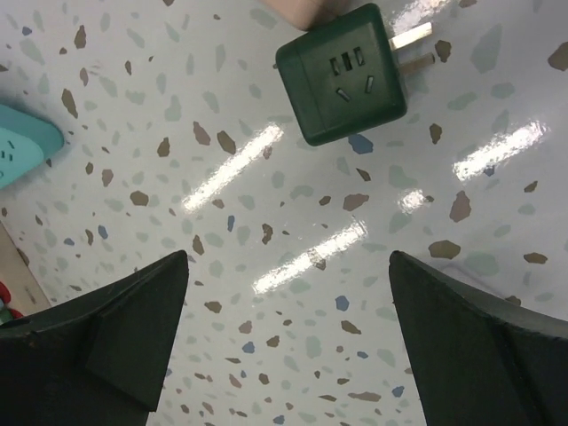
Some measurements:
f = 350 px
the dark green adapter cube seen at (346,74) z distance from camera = 17.3 cm
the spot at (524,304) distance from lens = 25.1 cm
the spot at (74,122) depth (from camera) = 31.5 cm
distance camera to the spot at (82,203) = 35.3 cm
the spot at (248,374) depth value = 37.7 cm
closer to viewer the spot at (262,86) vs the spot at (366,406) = the spot at (262,86)
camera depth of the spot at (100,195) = 34.1 cm
